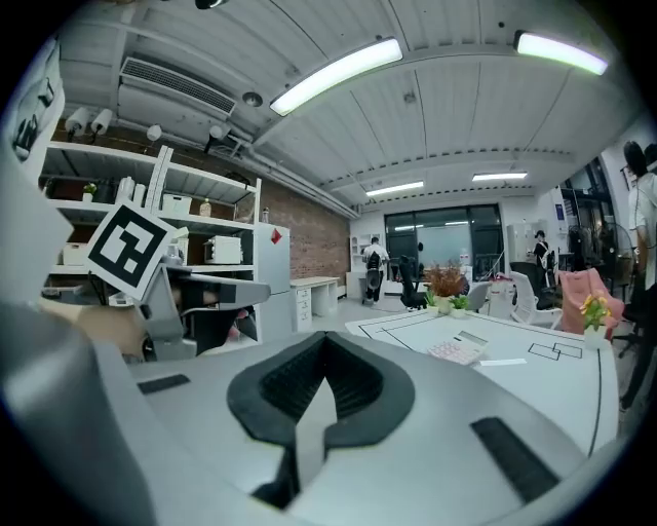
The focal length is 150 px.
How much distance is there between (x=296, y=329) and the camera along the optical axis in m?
2.149

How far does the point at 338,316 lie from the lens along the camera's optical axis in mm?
2817

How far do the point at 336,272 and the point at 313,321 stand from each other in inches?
69.00

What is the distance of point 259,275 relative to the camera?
1.609 meters

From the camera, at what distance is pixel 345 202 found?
4598mm

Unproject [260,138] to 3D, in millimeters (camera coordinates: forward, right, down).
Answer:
(1634, -872, -1532)

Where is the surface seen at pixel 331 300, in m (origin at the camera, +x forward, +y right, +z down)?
(3.008, 0.074, 0.888)

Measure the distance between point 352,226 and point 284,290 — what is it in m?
3.680

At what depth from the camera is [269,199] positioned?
96.99 inches

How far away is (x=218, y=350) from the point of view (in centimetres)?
120.5

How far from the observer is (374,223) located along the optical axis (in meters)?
4.643

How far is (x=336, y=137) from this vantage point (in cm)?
198.3

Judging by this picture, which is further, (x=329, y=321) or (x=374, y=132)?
(x=329, y=321)

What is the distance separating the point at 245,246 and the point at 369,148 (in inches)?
93.68

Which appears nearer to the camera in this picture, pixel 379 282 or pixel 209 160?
pixel 209 160

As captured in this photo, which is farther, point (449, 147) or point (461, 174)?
point (461, 174)

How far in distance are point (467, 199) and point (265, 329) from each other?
527.4 cm

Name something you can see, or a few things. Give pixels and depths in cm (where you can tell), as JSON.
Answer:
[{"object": "table", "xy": [544, 385]}, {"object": "calculator", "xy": [459, 350], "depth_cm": 28.8}]
